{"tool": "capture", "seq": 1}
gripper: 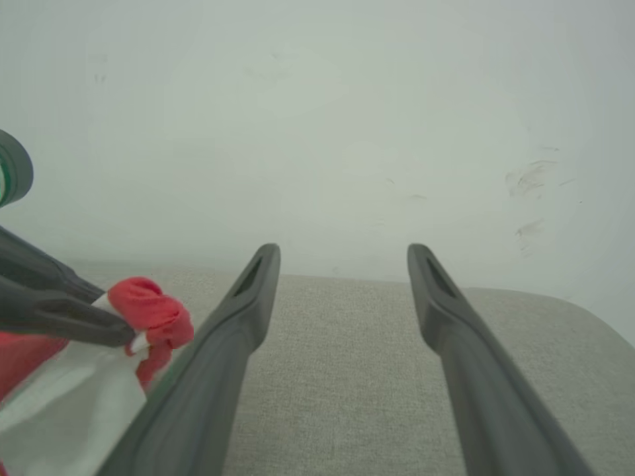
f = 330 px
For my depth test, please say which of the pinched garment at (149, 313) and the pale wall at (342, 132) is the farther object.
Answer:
pale wall
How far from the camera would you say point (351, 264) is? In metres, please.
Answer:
0.637
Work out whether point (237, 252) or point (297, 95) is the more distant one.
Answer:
point (237, 252)
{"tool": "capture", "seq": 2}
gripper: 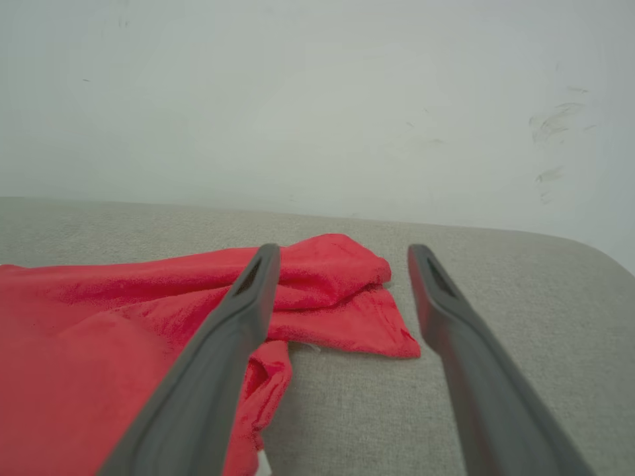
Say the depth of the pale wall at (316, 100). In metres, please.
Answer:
0.563
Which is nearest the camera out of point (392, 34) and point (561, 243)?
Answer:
point (561, 243)
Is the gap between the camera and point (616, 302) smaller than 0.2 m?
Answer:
nope
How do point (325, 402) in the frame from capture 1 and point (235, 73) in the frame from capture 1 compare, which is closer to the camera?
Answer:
point (325, 402) in the frame from capture 1
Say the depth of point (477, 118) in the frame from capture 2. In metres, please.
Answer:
0.531
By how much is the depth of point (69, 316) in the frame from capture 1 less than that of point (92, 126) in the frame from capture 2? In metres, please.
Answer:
0.539
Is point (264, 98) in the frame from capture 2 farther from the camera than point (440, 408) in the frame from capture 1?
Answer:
yep
